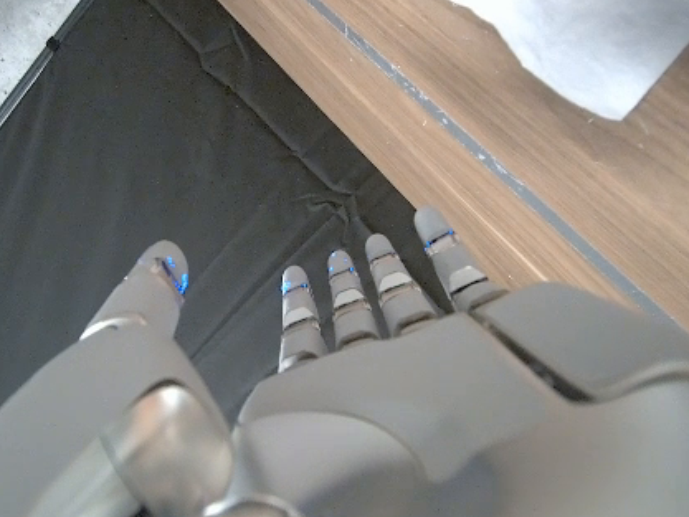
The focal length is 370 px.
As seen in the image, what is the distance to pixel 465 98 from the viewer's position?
0.25 metres

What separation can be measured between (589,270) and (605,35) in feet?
0.57

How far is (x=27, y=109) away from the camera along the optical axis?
764mm

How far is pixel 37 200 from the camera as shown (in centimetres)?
70.8

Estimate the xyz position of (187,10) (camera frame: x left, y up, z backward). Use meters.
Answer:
(0.319, 0.461, -0.704)

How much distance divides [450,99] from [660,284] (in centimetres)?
15.6

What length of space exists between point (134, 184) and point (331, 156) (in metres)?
0.39

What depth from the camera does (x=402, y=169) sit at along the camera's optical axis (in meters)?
0.47

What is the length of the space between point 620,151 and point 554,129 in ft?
0.11

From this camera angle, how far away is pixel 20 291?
0.68 meters

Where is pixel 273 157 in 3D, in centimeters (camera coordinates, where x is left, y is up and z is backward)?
(12.1, 15.5, -60.1)

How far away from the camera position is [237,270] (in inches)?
22.75

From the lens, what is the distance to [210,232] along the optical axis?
1.972 feet

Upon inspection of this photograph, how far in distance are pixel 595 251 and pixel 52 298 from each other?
0.83 m

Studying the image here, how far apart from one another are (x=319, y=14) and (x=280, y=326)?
14.83 inches

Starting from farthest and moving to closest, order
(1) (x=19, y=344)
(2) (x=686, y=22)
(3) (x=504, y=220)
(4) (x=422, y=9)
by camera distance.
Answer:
(1) (x=19, y=344) > (3) (x=504, y=220) > (4) (x=422, y=9) > (2) (x=686, y=22)

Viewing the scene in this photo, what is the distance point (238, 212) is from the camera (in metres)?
0.60

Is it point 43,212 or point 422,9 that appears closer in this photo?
point 422,9

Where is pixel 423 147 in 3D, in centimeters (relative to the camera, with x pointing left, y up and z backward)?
(-7.3, 9.7, -36.0)

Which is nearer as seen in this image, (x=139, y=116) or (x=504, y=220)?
(x=504, y=220)

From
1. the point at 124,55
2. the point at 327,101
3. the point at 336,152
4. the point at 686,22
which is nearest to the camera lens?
the point at 686,22

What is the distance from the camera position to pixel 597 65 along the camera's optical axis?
5.87 inches

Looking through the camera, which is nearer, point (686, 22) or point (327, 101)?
point (686, 22)
